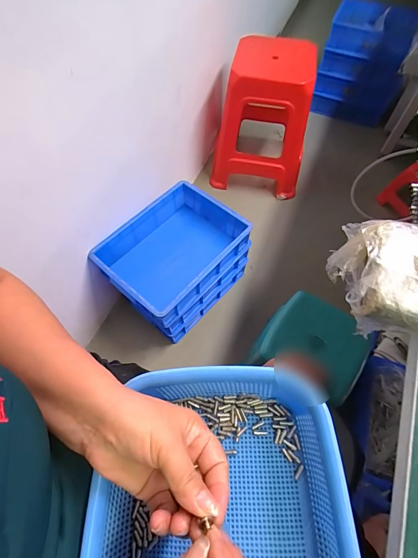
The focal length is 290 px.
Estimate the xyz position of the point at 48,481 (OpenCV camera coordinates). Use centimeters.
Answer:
(-12.8, 16.1, 23.5)

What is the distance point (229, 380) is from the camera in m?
0.284

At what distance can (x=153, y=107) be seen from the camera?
83.8cm

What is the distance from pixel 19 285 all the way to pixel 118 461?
20.7cm

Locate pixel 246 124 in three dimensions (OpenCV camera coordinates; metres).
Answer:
(0.193, -0.798, 1.522)

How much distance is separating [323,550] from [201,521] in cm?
13.7

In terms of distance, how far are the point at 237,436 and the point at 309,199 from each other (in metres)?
1.215

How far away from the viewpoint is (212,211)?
978 millimetres

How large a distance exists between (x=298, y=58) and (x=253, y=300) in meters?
0.983

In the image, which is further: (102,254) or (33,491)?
(102,254)

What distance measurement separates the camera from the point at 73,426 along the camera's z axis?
24.0 centimetres

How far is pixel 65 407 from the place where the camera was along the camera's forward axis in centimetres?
24.4

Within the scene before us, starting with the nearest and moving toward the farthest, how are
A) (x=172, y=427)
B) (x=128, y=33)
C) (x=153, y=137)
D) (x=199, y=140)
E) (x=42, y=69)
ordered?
(x=172, y=427) < (x=128, y=33) < (x=42, y=69) < (x=153, y=137) < (x=199, y=140)

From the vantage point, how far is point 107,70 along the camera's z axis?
1.950ft

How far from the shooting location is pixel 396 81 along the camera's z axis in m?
1.441

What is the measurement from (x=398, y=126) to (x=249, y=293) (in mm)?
1148

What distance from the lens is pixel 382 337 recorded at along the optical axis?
3.052ft

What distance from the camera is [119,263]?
3.096ft

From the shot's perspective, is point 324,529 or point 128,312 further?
point 128,312

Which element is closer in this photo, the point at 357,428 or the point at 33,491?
the point at 33,491

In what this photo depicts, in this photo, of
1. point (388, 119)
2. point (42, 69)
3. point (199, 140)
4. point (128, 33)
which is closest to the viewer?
point (128, 33)

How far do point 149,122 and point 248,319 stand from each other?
0.740 m

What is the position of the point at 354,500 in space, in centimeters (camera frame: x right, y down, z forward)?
(30.2, 45.9, 61.0)
